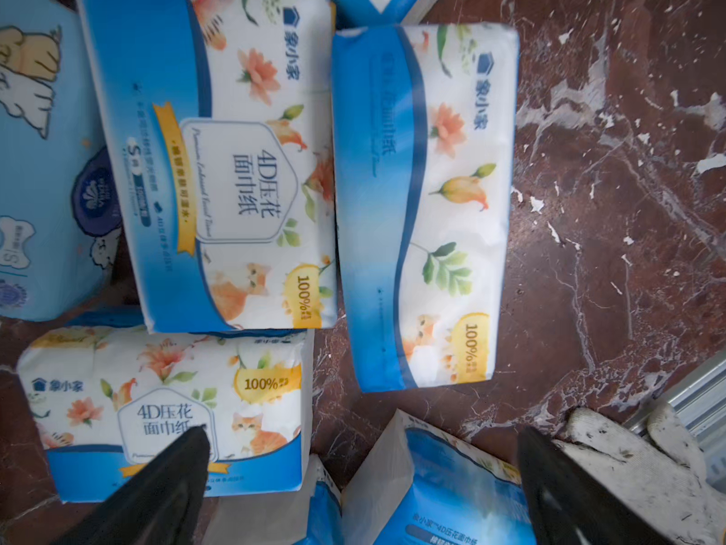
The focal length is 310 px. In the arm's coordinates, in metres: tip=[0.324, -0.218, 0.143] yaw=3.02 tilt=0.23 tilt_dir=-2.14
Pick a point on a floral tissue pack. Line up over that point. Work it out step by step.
Floral tissue pack: pixel (212, 72)
Where the gripper would land: (356, 361)
Offset right in the picture ≈ -0.051 m
Offset up in the picture ≈ 0.111 m
Picture right, in the arm's axes = (cos(yaw), sin(yaw)) = (cos(3.02), sin(3.02)) = (-0.993, 0.121)
Picture up, in the arm's axes = (-sin(yaw), cos(yaw)) = (-0.121, -0.993)
Move = offset right * picture right + offset up * picture up = -0.051 * (-0.993, 0.121) + 0.111 * (-0.121, -0.993) = (0.037, -0.116) m
New position = tip + move = (0.324, -0.218) + (0.037, -0.116) = (0.361, -0.334) m
Distance to move = sqrt(0.037^2 + (-0.116)^2) = 0.122 m
Lined up before the move (within 0.02 m)? 0.122 >= 0.02, so no
